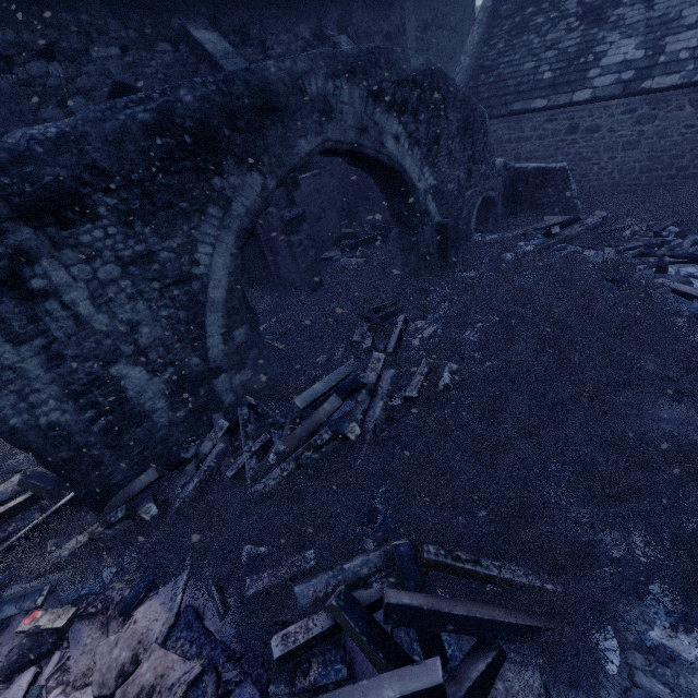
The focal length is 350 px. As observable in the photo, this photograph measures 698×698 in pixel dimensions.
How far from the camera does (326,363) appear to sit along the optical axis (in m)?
6.77

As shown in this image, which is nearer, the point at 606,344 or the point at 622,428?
the point at 622,428

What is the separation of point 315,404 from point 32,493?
14.5 feet

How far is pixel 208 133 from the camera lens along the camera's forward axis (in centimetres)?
438

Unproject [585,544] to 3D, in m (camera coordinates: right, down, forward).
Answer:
(2.37, 1.97, 3.51)

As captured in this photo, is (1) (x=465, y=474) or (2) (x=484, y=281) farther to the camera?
(2) (x=484, y=281)

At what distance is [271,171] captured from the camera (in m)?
5.14

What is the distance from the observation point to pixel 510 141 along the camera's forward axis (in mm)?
11930

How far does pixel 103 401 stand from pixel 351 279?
21.2ft

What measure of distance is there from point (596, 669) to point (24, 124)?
10461 mm

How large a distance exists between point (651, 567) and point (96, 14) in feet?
37.3

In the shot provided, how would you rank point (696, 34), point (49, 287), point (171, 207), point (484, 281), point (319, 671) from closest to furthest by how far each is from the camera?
point (319, 671) < point (49, 287) < point (171, 207) < point (484, 281) < point (696, 34)

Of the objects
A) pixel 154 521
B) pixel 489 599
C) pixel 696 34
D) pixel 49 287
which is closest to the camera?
pixel 489 599

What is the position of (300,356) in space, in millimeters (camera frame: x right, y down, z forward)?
(-924, 135, 6645)

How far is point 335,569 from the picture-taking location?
3.55m

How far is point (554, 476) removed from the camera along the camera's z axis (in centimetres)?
384

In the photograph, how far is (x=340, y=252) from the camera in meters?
11.6

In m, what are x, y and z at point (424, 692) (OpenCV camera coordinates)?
(0.58, 2.64, 2.69)

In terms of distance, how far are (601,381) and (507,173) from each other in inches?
303

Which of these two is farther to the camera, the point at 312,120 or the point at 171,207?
the point at 312,120

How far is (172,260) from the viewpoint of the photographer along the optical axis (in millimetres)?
4574

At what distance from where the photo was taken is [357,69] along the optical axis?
18.4ft

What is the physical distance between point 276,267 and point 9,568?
26.6 feet
